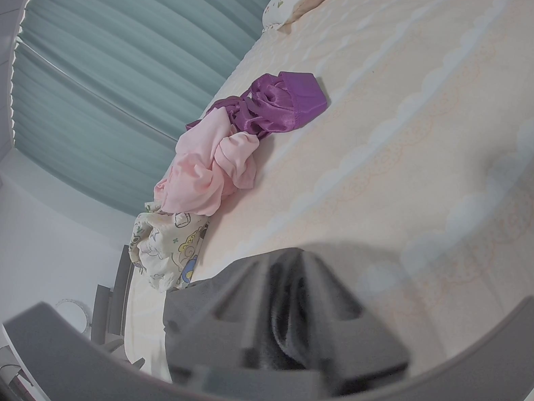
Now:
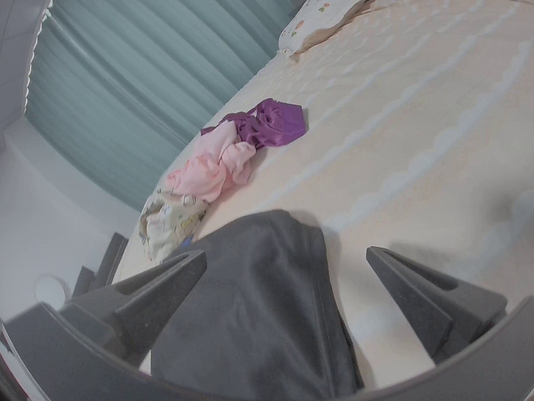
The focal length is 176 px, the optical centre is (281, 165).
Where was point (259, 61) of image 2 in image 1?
[244, 46]
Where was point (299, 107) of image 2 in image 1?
[310, 75]
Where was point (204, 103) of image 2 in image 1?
[194, 100]
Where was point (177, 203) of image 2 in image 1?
[167, 226]
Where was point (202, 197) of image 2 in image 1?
[198, 212]
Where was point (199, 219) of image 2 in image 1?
[201, 237]
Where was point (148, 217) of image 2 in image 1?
[139, 245]
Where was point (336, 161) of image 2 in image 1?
[395, 143]
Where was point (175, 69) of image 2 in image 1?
[157, 68]
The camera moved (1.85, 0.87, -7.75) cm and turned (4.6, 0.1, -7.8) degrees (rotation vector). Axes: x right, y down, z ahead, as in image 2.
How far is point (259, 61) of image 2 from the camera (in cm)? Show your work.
In image 1: (244, 46)
Lens distortion: too large to triangulate
Estimated depth: about 138.1 cm
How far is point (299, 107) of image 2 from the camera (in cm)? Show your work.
In image 1: (310, 75)
Lens distortion: too large to triangulate
Estimated depth: about 28.6 cm
